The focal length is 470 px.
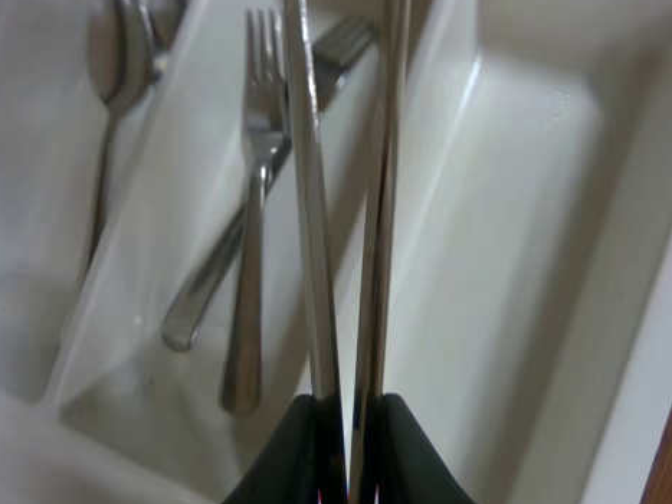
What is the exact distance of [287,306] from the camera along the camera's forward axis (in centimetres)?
22.1

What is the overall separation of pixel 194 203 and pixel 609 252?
0.186 meters

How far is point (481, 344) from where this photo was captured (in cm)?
19.7

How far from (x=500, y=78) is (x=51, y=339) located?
0.256 meters

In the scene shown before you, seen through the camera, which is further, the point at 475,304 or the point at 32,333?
the point at 32,333

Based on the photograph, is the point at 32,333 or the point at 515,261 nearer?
the point at 515,261

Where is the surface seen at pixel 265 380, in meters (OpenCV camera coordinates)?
(-0.033, 0.060, 0.220)

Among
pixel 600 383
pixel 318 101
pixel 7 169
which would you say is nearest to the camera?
pixel 600 383

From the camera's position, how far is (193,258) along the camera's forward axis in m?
0.235

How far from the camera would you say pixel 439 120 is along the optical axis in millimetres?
199

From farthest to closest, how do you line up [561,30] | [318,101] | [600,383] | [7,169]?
[7,169] → [318,101] → [561,30] → [600,383]

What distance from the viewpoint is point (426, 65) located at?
0.566 ft

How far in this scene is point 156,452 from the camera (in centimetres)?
19.6

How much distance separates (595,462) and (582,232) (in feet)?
0.301

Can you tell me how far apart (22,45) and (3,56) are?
0.011 m

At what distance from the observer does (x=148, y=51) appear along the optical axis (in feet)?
0.786

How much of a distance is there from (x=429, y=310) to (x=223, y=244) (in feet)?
0.342

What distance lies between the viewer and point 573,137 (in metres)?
0.197

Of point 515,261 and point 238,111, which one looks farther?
point 238,111

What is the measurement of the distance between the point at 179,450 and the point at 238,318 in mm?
62

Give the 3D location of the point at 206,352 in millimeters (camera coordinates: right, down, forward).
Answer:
(-63, 49, 229)

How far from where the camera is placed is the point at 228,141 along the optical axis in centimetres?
23.5

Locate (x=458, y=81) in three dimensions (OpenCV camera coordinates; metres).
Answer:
(0.054, -0.075, 0.203)
